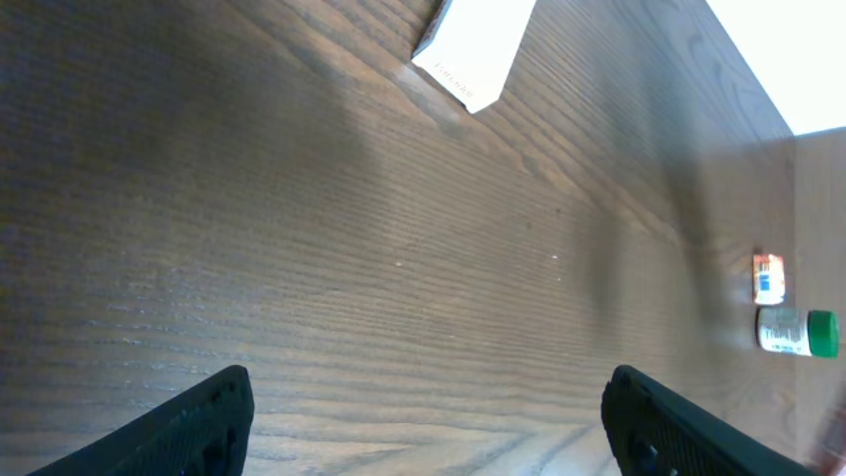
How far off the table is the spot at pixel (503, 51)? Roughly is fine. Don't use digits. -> twenty-seven millimetres
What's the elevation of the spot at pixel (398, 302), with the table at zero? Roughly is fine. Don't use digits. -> zero millimetres
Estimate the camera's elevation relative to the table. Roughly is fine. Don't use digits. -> one hundred ninety-four millimetres
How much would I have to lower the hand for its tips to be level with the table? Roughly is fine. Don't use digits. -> one hundred eighteen millimetres
